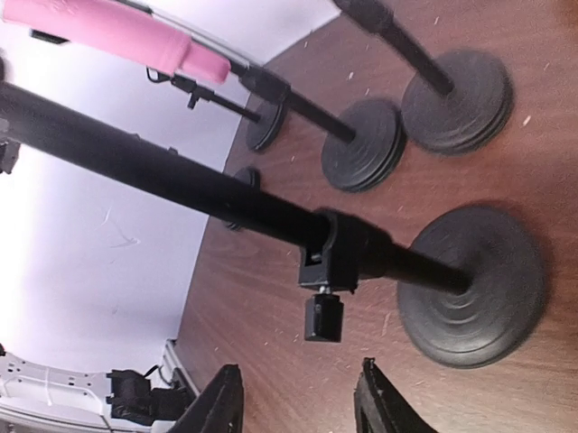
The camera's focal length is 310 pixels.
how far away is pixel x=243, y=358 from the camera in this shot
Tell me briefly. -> I'd estimate 0.378 metres.
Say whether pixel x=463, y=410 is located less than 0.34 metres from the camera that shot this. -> Yes.
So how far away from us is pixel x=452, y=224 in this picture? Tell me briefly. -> Depth: 0.195 metres.
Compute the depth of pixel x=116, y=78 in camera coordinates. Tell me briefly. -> Estimated at 0.562 metres.
